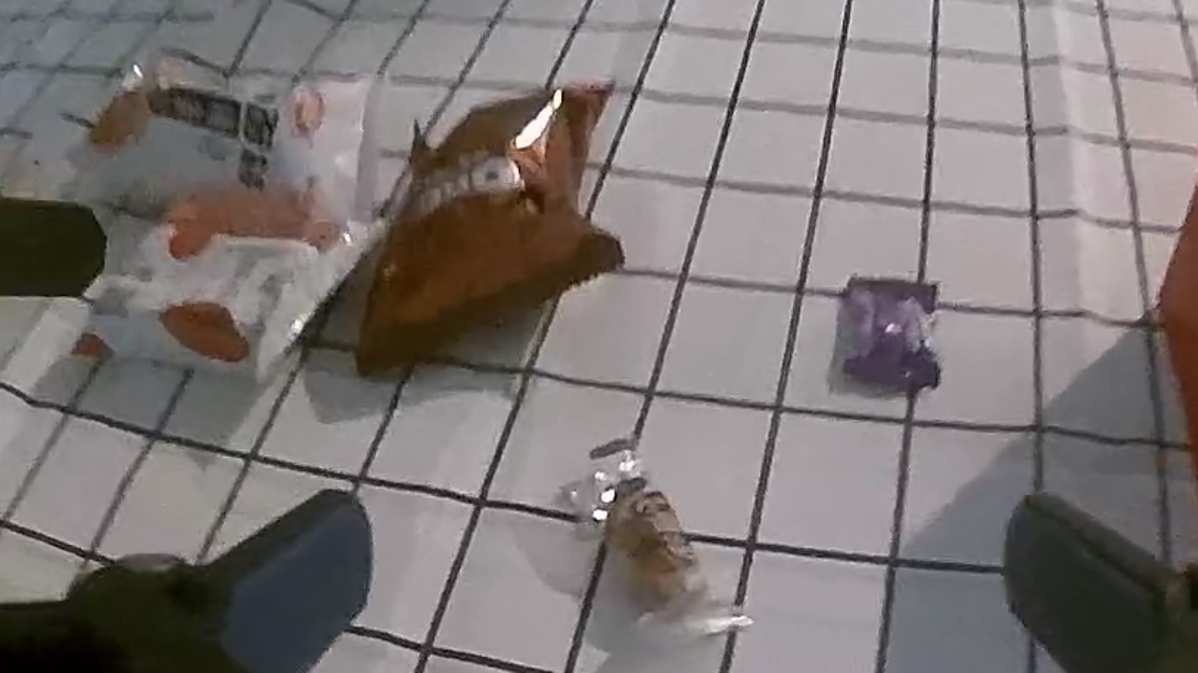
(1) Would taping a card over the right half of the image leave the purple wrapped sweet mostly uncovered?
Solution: no
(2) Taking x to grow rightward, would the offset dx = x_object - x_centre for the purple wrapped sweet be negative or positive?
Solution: positive
